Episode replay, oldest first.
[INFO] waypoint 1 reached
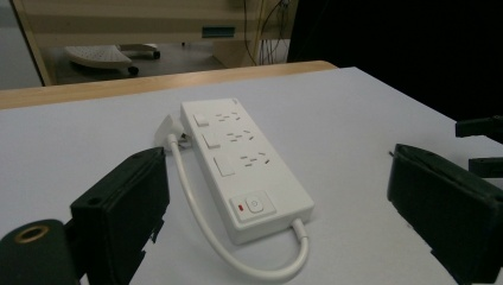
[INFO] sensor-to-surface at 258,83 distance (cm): 50.5
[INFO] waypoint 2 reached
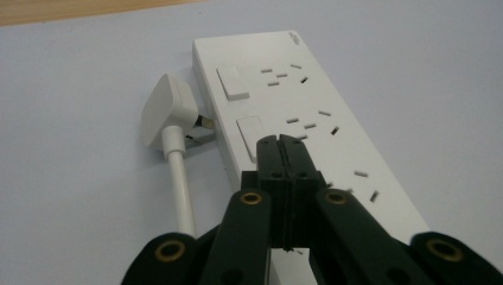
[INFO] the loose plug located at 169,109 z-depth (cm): 13.2
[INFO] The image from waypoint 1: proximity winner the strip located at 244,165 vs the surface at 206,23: strip located at 244,165
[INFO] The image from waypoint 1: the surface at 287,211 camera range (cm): 24.2
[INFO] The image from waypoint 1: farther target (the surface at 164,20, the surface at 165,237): surface at 164,20
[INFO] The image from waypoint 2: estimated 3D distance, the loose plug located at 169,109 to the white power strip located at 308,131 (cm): 8.0
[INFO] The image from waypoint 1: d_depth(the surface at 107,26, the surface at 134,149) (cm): 93.8
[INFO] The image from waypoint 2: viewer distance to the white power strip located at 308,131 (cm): 15.3
